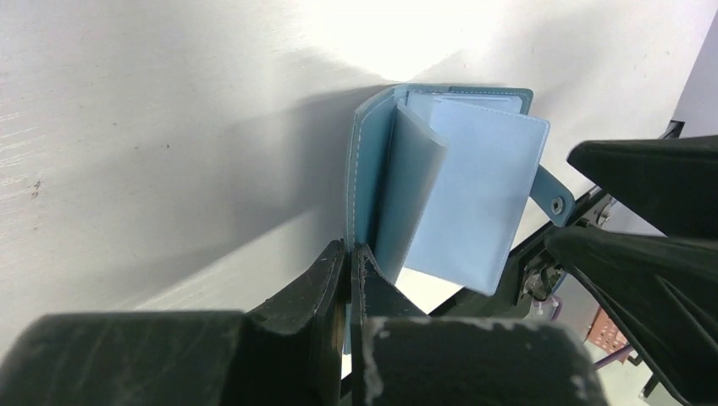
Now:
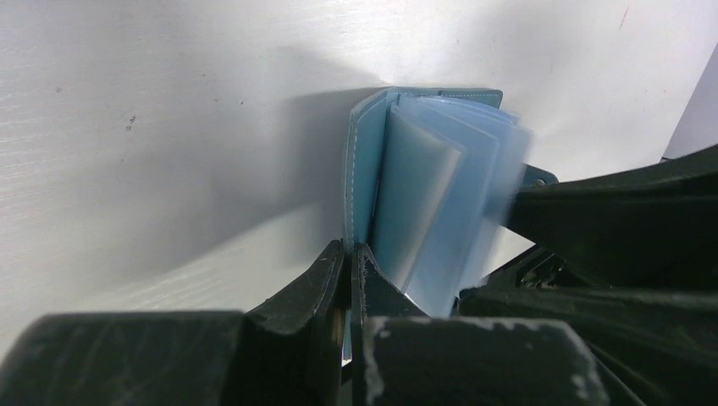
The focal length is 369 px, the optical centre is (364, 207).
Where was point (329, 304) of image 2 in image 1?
on the gripper
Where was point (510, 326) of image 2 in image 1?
on the gripper
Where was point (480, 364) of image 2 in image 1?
on the gripper
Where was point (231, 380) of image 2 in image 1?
on the gripper
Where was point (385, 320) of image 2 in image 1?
on the gripper
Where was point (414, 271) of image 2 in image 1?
hidden
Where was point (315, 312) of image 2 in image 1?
on the gripper
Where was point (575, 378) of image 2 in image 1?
on the gripper
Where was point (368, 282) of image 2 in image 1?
on the gripper
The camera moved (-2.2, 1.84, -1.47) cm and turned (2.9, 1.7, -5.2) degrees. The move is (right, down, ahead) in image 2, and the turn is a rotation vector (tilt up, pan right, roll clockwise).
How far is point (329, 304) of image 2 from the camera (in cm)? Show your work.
In image 1: it moves with the camera, so can't triangulate
Depth: about 8.4 cm
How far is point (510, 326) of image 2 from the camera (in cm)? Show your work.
In image 1: it moves with the camera, so can't triangulate
Depth: about 3.3 cm
